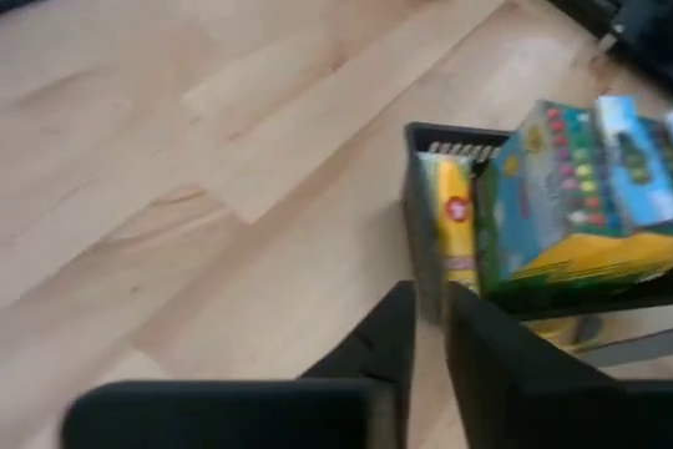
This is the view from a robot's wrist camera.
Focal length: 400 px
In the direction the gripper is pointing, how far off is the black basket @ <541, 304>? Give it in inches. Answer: Estimated 4.0 inches.
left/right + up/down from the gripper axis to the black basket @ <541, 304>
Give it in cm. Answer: The gripper should go 7.1 centimeters to the right and 6.6 centimeters down.
